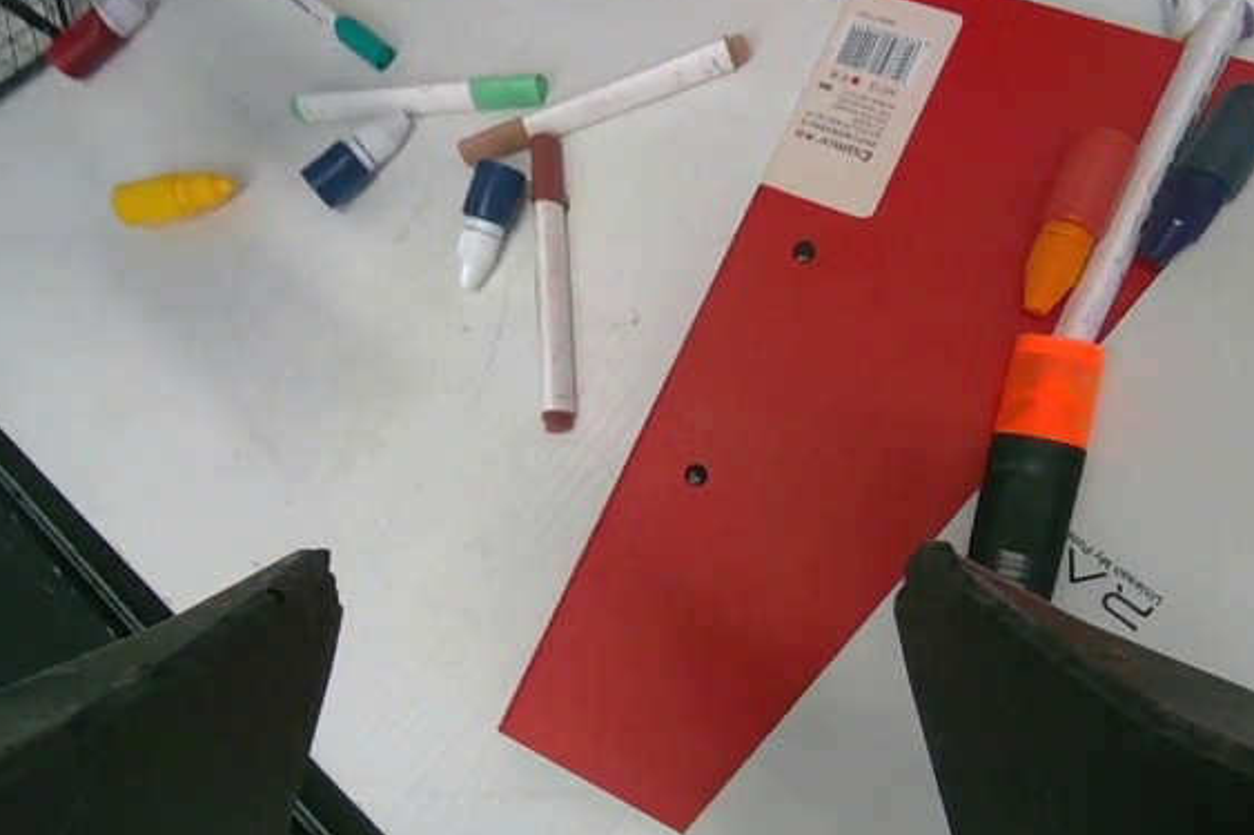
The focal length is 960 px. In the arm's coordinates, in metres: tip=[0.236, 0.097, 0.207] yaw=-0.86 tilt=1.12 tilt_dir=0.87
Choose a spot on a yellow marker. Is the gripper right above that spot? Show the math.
Yellow marker: at (154, 201)
Spot straight below the gripper: (790, 617)
Error right in the image ≈ -0.281 m
Error up in the image ≈ 0.192 m
Image right, in the arm's axes = (cos(yaw), sin(yaw)) = (cos(-0.86), sin(-0.86)) = (0.652, -0.758)
Image up, in the arm's axes = (-sin(yaw), cos(yaw)) = (0.758, 0.652)
Move = error right × image right + error up × image up = -0.281 × (0.652, -0.758) + 0.192 × (0.758, 0.652) = (-0.038, 0.338) m
New position = tip + move = (0.236, 0.097) + (-0.038, 0.338) = (0.198, 0.435) m
Length of the move = √((-0.038)² + 0.338²) = 0.340 m
Lined up (within 0.02 m)? 0.340 ≥ 0.02, so no
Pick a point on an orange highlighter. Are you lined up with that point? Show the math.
Orange highlighter: at (1085, 190)
Spot straight below the gripper: (790, 617)
Error right in the image ≈ 0.099 m
Error up in the image ≈ 0.127 m
Image right, in the arm's axes = (cos(yaw), sin(yaw)) = (cos(-0.86), sin(-0.86)) = (0.652, -0.758)
Image up, in the arm's axes = (-sin(yaw), cos(yaw)) = (0.758, 0.652)
Move = error right × image right + error up × image up = 0.099 × (0.652, -0.758) + 0.127 × (0.758, 0.652) = (0.161, 0.008) m
New position = tip + move = (0.236, 0.097) + (0.161, 0.008) = (0.397, 0.105) m
Length of the move = √(0.161² + 0.008²) = 0.161 m
Lined up (within 0.02 m)? 0.161 ≥ 0.02, so no
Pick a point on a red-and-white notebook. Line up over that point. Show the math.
Red-and-white notebook: at (802, 464)
Spot straight below the gripper: (790, 617)
Error right in the image ≈ 0.006 m
Error up in the image ≈ 0.050 m
Image right, in the arm's axes = (cos(yaw), sin(yaw)) = (cos(-0.86), sin(-0.86)) = (0.652, -0.758)
Image up, in the arm's axes = (-sin(yaw), cos(yaw)) = (0.758, 0.652)
Move = error right × image right + error up × image up = 0.006 × (0.652, -0.758) + 0.050 × (0.758, 0.652) = (0.042, 0.028) m
New position = tip + move = (0.236, 0.097) + (0.042, 0.028) = (0.278, 0.125) m
Length of the move = √(0.042² + 0.028²) = 0.050 m
Lined up before the move (within 0.02 m)? 0.050 ≥ 0.02, so no
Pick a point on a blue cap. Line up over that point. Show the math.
Blue cap: at (495, 192)
Spot straight below the gripper: (790, 617)
Error right in the image ≈ -0.108 m
Error up in the image ≈ 0.167 m
Image right, in the arm's axes = (cos(yaw), sin(yaw)) = (cos(-0.86), sin(-0.86)) = (0.652, -0.758)
Image up, in the arm's axes = (-sin(yaw), cos(yaw)) = (0.758, 0.652)
Move = error right × image right + error up × image up = -0.108 × (0.652, -0.758) + 0.167 × (0.758, 0.652) = (0.056, 0.191) m
New position = tip + move = (0.236, 0.097) + (0.056, 0.191) = (0.292, 0.288) m
Length of the move = √(0.056² + 0.191²) = 0.199 m
Lined up before the move (within 0.02 m)? 0.199 ≥ 0.02, so no
